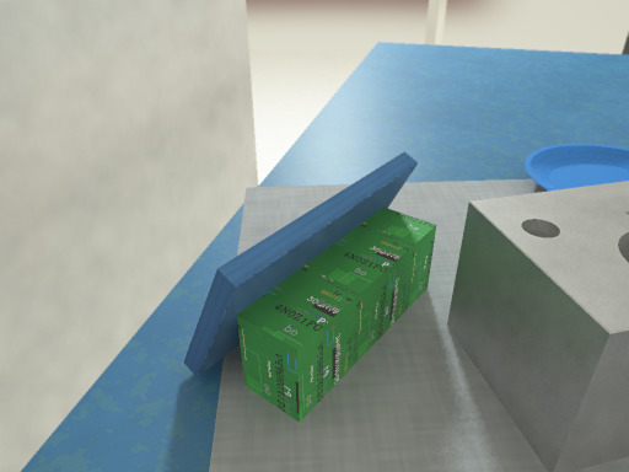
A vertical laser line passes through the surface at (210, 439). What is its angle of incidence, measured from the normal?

approx. 2 deg

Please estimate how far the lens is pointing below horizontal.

approx. 32 deg

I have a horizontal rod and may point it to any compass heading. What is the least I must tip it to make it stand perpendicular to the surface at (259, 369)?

approx. 0 deg

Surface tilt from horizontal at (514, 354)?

approx. 90 deg

